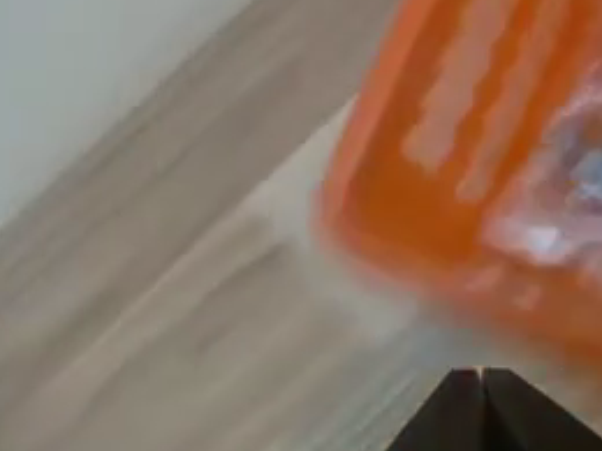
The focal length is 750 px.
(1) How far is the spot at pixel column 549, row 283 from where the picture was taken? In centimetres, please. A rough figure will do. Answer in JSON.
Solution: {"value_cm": 14}
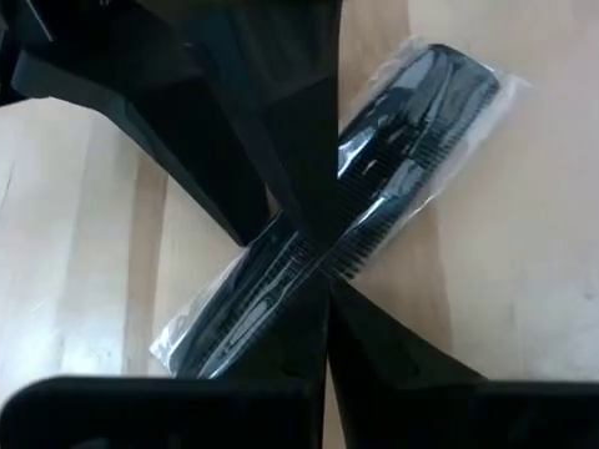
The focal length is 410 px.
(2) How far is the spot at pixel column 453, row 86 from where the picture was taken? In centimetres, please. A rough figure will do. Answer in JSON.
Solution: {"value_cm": 11}
